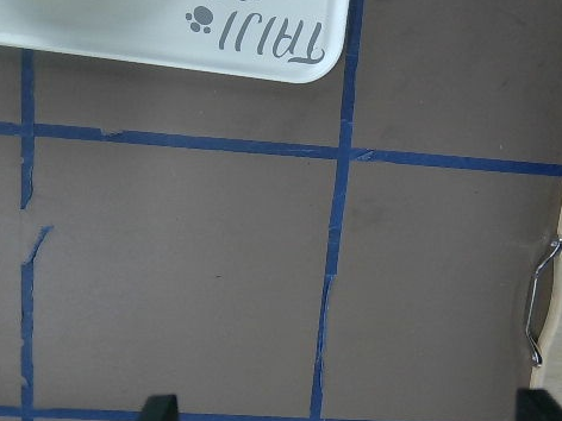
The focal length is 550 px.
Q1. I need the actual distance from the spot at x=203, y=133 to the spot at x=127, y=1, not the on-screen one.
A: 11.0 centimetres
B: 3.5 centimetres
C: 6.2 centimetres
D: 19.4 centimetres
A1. A

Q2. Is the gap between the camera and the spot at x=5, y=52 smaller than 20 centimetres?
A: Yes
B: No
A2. B

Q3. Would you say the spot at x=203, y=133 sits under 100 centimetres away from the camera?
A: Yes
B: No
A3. A

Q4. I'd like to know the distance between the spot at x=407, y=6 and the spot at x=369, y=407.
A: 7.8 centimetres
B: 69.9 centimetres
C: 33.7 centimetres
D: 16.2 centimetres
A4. C

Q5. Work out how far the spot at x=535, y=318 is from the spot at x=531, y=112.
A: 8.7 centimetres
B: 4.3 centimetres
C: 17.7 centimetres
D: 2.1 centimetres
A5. C

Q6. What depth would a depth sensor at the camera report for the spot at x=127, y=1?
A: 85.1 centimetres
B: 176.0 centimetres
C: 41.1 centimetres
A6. C

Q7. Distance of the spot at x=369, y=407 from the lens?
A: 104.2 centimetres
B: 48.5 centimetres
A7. B

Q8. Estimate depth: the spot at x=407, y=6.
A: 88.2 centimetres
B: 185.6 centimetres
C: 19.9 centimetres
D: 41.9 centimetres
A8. D

